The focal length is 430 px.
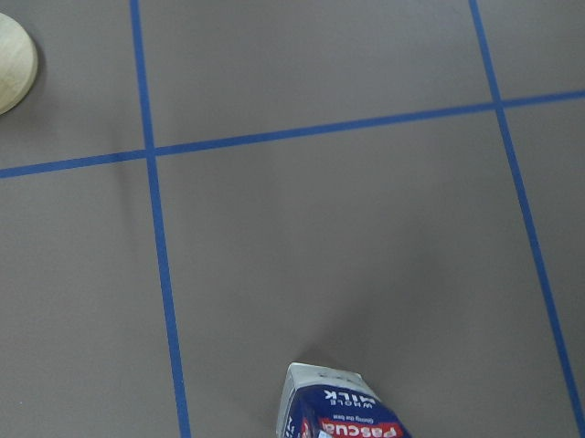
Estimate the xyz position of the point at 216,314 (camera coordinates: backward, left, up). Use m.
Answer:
(-0.437, 0.079, -0.096)

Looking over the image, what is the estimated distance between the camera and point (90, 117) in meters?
0.46

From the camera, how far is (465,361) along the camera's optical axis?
0.44 m

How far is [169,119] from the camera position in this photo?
468mm

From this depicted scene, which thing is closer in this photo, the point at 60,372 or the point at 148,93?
the point at 60,372

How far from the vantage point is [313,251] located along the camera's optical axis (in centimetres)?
45.4

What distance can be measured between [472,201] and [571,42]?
0.808ft

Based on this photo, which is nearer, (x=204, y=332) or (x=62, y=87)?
(x=204, y=332)

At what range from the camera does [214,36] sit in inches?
19.20

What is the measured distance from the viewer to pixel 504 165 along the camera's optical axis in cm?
48.2

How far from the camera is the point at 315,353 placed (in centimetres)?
43.6

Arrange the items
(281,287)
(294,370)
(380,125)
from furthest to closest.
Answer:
1. (380,125)
2. (281,287)
3. (294,370)

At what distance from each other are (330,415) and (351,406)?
0.02 meters

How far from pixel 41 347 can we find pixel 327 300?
0.29 m

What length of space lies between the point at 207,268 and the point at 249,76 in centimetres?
22.2

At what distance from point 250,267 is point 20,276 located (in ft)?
0.77

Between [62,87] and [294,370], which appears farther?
[62,87]

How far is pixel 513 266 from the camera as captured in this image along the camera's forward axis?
1.519 feet

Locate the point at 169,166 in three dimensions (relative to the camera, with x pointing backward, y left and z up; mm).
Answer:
(-460, 133, 60)

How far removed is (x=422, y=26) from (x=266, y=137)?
23.3cm

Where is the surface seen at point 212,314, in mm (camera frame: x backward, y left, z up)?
(-437, 83, -96)

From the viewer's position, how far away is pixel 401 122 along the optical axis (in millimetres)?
483

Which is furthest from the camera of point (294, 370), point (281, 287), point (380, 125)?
point (380, 125)
